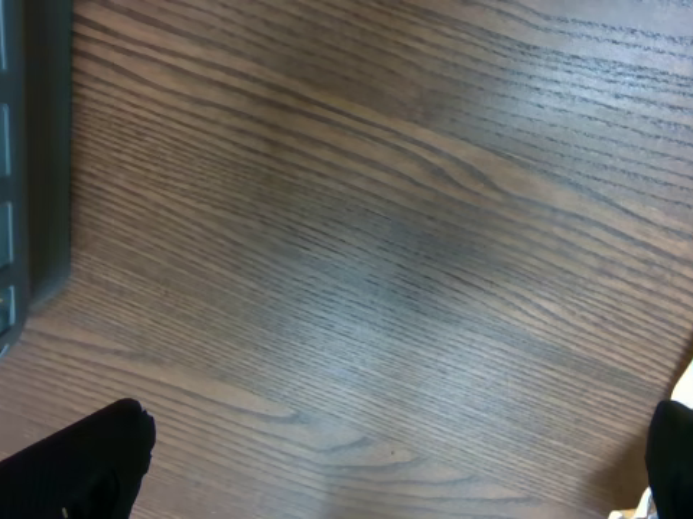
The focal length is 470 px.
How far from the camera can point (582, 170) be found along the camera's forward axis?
0.569 feet

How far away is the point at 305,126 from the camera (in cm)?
19.3

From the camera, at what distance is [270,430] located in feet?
0.841

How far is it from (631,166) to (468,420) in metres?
0.138

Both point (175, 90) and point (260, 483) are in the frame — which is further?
point (260, 483)

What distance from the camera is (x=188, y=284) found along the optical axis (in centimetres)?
23.3

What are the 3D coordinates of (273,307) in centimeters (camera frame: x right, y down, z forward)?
(-3.4, 2.3, 22.8)

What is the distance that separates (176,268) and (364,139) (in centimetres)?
11.1

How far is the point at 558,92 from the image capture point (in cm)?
16.6

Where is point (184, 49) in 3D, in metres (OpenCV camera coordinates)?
(-0.064, -0.084, 0.193)

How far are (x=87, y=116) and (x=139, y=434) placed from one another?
0.168 metres

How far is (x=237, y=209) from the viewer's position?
213mm

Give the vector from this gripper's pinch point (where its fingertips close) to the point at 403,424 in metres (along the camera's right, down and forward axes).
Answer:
(0.021, 0.050, 0.141)

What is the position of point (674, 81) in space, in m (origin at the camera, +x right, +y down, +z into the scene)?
(0.117, -0.064, 0.155)

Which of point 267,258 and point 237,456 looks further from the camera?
point 237,456

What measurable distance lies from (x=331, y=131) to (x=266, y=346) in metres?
0.110

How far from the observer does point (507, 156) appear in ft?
0.584

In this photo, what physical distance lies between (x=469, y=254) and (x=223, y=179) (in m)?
0.111

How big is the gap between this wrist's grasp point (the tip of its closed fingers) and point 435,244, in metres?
0.115

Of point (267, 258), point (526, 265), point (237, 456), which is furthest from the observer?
point (237, 456)

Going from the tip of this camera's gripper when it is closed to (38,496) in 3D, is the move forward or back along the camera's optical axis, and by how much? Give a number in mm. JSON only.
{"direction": "back", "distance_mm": 24}

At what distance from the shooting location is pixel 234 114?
0.649ft

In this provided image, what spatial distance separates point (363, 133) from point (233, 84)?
0.056 m

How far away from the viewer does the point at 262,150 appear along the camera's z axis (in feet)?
0.658

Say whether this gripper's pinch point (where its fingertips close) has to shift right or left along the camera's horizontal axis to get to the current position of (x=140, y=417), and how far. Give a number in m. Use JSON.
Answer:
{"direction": "left", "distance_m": 0.049}

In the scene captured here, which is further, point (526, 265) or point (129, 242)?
point (129, 242)

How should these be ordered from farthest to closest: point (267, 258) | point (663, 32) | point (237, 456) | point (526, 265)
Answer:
point (237, 456), point (267, 258), point (526, 265), point (663, 32)
